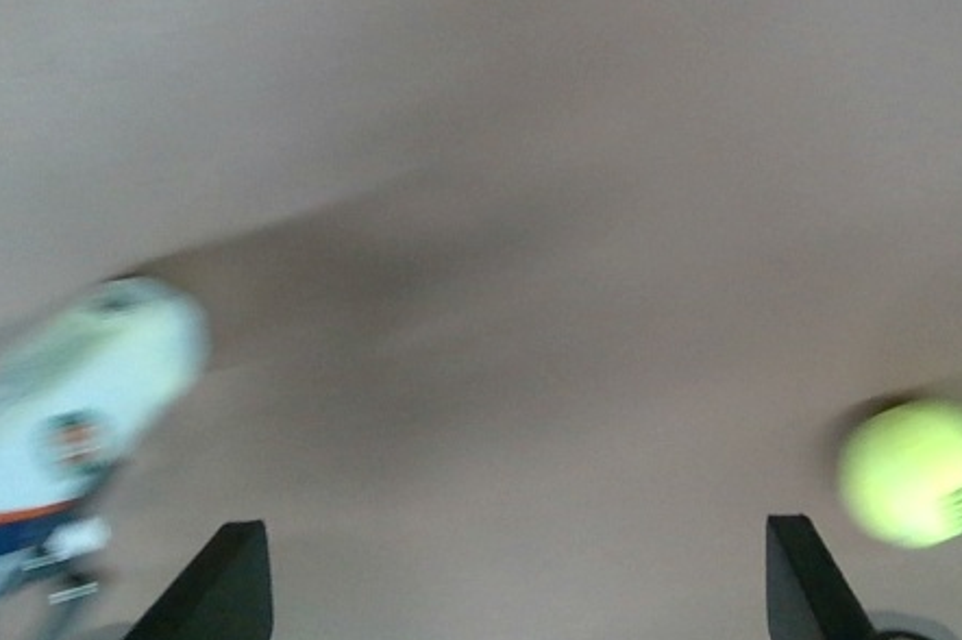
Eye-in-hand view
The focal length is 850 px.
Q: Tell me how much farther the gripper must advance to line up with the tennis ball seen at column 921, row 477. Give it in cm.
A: 22.3 cm ahead.
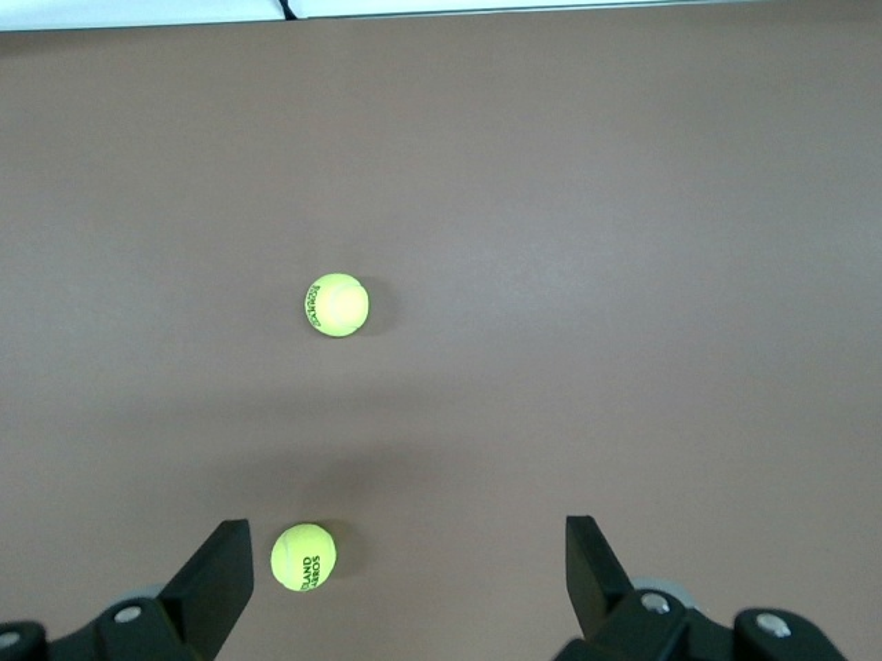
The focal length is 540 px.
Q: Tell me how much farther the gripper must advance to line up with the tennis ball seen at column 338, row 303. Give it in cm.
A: 38.7 cm ahead.
